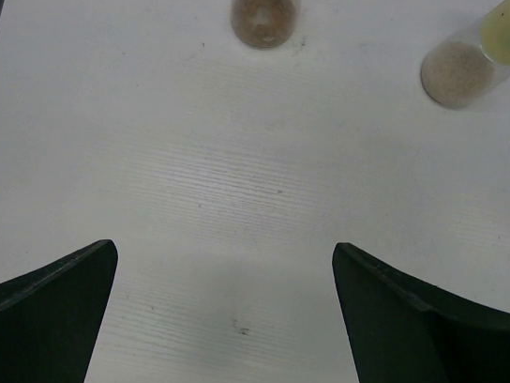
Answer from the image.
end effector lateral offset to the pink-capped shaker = right 27 millimetres
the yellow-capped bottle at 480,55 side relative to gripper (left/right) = right
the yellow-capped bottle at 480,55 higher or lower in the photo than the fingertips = higher
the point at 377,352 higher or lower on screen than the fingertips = lower
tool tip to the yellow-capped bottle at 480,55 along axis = 188 millimetres
